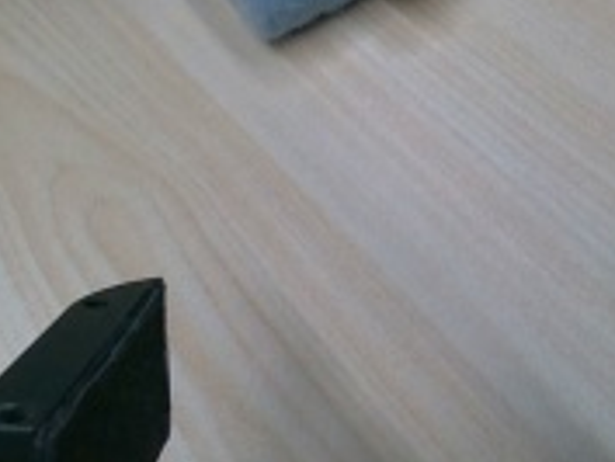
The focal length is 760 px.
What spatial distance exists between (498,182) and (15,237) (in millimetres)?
102

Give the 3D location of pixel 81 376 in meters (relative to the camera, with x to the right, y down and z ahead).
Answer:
(-0.022, 0.014, 0.073)

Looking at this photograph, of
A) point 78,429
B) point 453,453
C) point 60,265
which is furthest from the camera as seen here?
point 60,265

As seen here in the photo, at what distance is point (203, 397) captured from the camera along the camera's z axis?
0.138 m

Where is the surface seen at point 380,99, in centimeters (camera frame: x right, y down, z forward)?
(1.6, -2.8, 16.4)

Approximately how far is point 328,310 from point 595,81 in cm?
7.3

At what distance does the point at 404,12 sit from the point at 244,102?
4.2 cm

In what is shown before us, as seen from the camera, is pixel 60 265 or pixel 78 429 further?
pixel 60 265

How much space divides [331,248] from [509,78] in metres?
0.053

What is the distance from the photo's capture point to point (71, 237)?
0.530ft

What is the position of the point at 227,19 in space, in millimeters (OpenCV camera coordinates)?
(-19, -51, 185)

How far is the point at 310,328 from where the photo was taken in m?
0.141

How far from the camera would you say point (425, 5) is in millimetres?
174

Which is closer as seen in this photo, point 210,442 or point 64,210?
point 210,442

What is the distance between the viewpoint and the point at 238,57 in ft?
0.583

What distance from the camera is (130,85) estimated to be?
180 millimetres

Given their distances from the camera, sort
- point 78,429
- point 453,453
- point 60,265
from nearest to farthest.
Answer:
point 78,429 < point 453,453 < point 60,265

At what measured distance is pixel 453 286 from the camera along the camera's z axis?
139 mm

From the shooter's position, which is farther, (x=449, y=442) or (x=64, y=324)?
(x=449, y=442)

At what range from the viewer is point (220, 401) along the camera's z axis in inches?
5.39

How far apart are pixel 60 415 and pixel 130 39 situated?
5.43 inches

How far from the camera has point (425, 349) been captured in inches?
5.27

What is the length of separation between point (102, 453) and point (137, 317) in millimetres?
18
